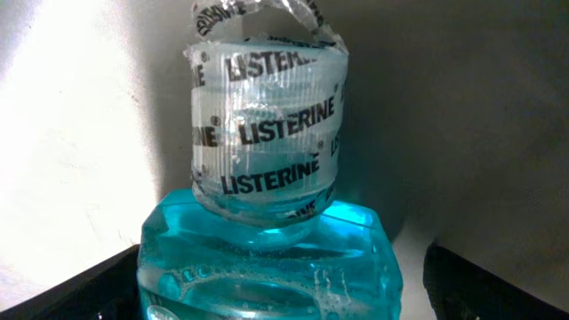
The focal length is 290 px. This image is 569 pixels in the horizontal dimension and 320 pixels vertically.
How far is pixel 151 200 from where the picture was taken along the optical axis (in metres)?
0.106

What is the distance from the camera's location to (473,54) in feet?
0.262

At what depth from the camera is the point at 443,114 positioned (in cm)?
8.6

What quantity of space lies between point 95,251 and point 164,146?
60 mm

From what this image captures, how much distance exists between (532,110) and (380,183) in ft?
0.158

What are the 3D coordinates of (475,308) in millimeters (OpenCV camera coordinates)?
(46, 36, 69)

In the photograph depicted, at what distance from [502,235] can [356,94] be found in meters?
0.070

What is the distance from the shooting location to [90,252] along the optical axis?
0.389 feet

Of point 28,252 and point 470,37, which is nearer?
point 470,37

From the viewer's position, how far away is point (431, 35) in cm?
8.0

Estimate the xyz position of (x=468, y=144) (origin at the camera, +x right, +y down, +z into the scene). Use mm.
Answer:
(56, -5, 88)

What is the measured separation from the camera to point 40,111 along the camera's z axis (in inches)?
3.92

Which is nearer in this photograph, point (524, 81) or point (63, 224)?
point (524, 81)

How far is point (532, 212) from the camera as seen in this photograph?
3.68 inches

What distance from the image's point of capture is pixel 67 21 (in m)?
0.088

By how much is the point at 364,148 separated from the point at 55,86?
10.5 cm

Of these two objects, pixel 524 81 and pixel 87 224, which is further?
pixel 87 224
